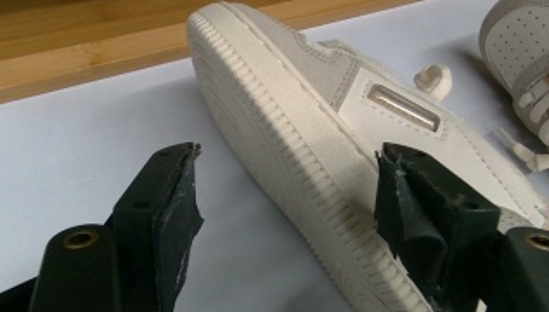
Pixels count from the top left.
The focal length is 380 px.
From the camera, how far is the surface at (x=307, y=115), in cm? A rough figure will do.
About 12 centimeters.
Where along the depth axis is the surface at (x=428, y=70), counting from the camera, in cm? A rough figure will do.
Estimated at 23 centimeters.
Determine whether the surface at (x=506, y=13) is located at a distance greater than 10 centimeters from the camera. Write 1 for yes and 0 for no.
1
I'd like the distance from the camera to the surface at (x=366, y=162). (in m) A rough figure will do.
It's about 0.11 meters away.
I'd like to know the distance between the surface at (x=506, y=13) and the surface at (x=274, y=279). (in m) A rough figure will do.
Just about 0.21 meters.
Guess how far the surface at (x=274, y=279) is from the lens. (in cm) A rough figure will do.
Its depth is about 15 centimeters.
